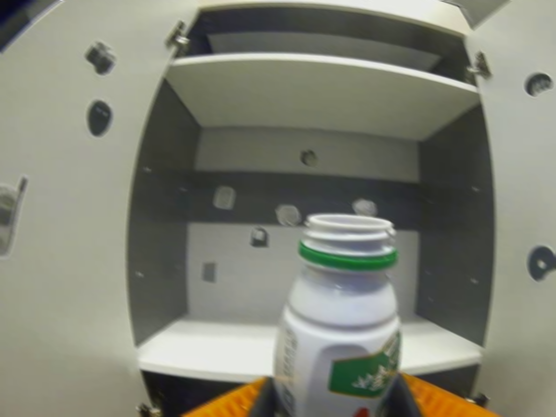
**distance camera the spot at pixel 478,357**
I'd say 263 mm.

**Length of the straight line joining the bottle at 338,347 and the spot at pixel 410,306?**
I get 577 mm.

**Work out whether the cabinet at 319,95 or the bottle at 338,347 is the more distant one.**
Probably the cabinet.

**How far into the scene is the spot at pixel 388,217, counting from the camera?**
Approximately 583 mm.

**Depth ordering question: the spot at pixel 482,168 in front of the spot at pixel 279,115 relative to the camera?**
Yes

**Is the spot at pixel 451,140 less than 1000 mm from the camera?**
Yes

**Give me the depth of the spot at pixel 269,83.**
About 417 mm from the camera.

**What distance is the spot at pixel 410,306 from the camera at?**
Estimated at 553 mm.

